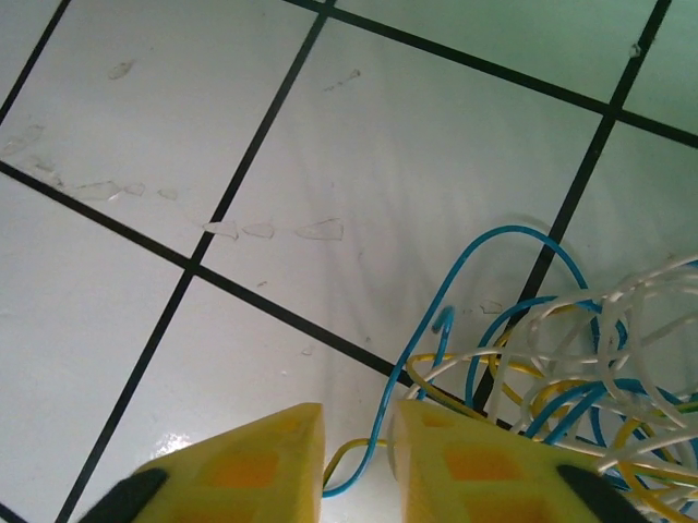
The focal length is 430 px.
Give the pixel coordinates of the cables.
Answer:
(578, 372)

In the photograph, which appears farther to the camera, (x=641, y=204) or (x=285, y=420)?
(x=641, y=204)

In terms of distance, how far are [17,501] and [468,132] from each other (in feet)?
0.623

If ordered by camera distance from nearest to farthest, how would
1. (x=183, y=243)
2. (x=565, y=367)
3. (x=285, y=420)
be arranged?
(x=285, y=420), (x=565, y=367), (x=183, y=243)

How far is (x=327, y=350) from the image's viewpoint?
0.437 feet

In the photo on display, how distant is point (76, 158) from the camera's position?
156 millimetres

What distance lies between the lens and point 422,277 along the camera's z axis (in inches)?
5.19

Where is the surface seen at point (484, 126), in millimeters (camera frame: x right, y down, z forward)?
(43, -44, 135)

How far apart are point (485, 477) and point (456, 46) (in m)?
0.128

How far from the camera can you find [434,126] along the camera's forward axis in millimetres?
138

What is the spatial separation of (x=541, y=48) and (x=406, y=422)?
0.408ft

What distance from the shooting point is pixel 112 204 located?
151mm

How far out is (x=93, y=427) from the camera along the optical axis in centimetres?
14.1

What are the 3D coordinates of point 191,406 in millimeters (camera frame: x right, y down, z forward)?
(-50, 45, 137)

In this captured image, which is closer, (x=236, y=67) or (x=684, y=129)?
(x=684, y=129)

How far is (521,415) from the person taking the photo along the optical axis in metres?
0.120

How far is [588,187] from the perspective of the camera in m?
0.128

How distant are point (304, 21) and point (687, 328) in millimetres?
154

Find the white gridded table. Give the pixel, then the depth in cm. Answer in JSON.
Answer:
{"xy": [132, 98], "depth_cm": 15.6}
